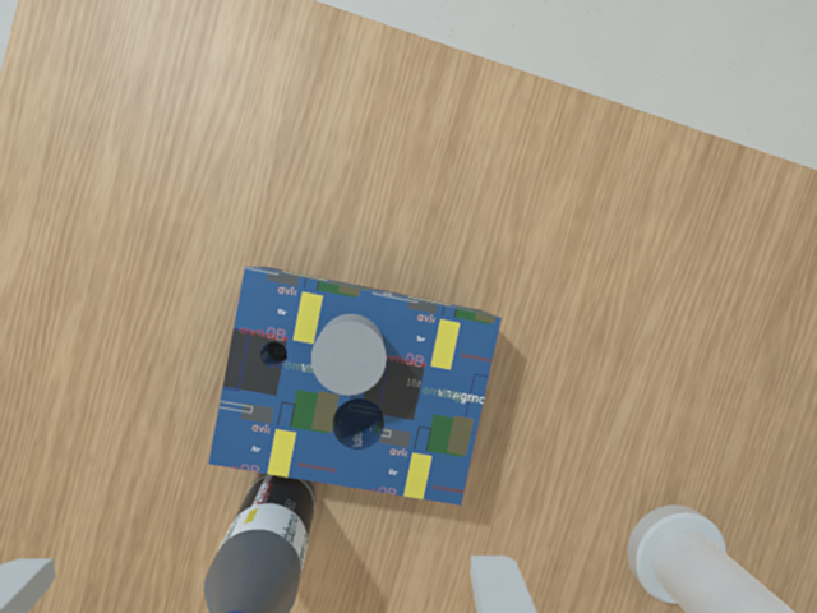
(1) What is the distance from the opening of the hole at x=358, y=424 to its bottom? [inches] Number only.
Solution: 2.2
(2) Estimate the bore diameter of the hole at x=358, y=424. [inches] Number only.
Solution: 1.6
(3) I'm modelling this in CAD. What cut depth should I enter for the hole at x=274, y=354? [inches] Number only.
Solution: 1.2
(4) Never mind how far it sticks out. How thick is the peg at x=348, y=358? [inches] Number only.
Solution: 1.9
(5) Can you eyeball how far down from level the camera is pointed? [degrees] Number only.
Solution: 84
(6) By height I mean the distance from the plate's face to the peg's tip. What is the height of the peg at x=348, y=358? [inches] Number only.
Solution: 2.1
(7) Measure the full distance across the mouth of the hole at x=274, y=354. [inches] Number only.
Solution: 0.8
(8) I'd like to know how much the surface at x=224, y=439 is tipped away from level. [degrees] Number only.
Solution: 0
